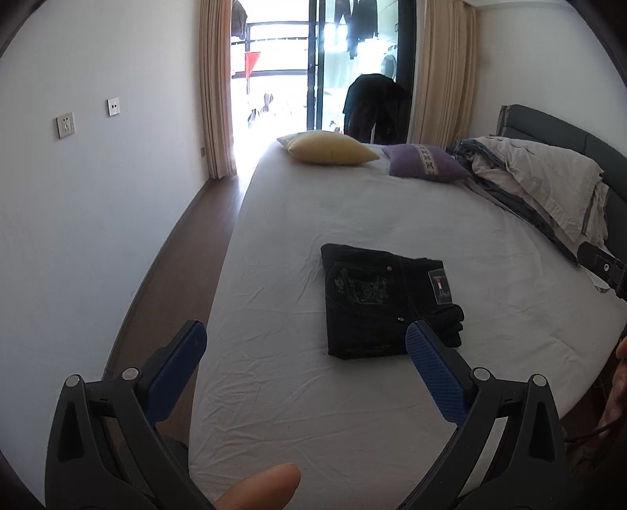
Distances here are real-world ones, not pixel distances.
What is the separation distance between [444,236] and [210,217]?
1.922m

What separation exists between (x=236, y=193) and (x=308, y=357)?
2.246 metres

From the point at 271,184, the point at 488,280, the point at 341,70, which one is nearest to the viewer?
the point at 488,280

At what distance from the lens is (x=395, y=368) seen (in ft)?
1.328

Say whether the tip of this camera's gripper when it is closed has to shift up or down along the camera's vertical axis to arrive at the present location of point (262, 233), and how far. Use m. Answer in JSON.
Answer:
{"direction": "up", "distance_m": 0.109}

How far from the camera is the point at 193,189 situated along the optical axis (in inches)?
76.39

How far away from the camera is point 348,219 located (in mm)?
782

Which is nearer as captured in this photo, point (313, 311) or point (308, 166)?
point (313, 311)

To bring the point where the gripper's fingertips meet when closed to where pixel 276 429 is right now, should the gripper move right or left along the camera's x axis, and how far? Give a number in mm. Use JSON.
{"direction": "left", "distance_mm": 50}

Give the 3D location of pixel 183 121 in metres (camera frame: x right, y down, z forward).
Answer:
(-0.975, -1.075, 1.501)

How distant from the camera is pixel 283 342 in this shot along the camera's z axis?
17.99 inches

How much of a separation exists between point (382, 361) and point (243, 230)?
1.802 ft

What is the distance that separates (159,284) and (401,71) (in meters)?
3.106

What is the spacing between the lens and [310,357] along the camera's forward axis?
0.432 meters

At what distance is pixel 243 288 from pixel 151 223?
4.032ft

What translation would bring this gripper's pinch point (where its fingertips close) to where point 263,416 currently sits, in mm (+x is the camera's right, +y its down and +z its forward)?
(-74, 234, 211)

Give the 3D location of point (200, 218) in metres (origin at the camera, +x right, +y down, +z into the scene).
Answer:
(-0.986, -0.362, 2.051)

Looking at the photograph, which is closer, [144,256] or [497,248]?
[497,248]

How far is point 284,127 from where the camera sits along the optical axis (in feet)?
9.526

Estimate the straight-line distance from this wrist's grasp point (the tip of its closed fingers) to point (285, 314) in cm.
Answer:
39.1

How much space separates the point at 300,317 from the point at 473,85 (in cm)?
284.2

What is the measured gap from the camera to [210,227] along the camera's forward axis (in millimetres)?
1948

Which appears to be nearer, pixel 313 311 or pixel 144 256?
pixel 313 311

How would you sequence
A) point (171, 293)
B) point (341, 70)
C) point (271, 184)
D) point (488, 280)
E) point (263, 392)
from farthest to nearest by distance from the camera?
point (341, 70), point (171, 293), point (271, 184), point (488, 280), point (263, 392)

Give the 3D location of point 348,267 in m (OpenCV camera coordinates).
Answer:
(0.096, 0.022, 0.553)

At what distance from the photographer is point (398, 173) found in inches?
42.04

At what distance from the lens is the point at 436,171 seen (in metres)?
1.008
